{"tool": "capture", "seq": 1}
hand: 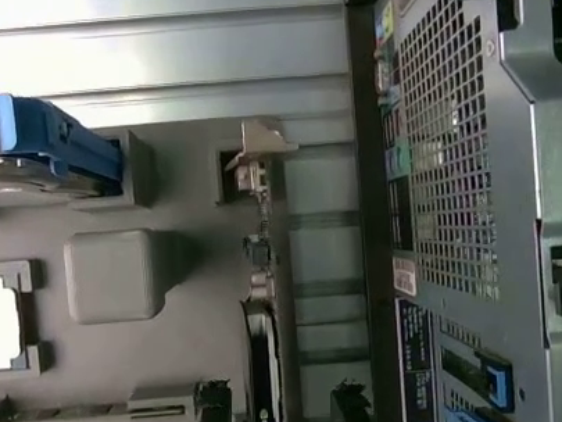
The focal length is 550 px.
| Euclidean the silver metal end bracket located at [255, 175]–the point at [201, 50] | 4.6 inches. |
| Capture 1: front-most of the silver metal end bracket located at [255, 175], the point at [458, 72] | The point at [458, 72]. |
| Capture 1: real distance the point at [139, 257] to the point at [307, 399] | 7.3 inches. |
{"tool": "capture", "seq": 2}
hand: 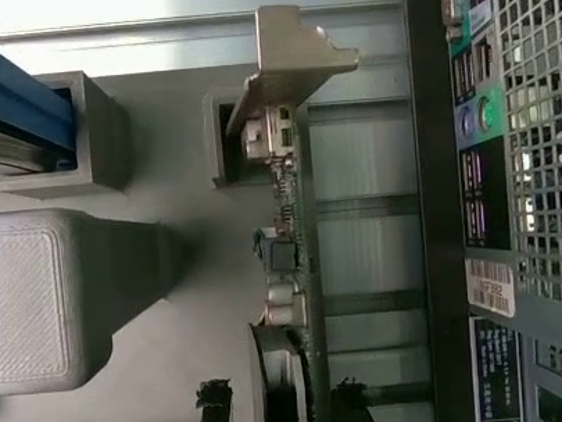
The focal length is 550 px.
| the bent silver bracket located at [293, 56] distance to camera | 4.1 inches. |
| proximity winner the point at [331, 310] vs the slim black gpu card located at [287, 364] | The slim black gpu card located at [287, 364]. |
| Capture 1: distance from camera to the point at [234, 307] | 12.1 inches. |
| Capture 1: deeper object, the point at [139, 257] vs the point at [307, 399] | The point at [307, 399]. |
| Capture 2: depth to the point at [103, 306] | 3.7 inches. |
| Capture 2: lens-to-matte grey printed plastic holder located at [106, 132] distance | 7.8 inches. |
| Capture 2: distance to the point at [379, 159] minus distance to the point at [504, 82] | 2.2 inches. |
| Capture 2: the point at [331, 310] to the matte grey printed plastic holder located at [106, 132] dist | 4.5 inches. |
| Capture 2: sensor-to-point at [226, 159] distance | 7.4 inches. |
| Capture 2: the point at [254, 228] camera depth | 8.7 inches. |
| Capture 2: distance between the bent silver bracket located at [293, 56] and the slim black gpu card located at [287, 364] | 3.3 inches. |
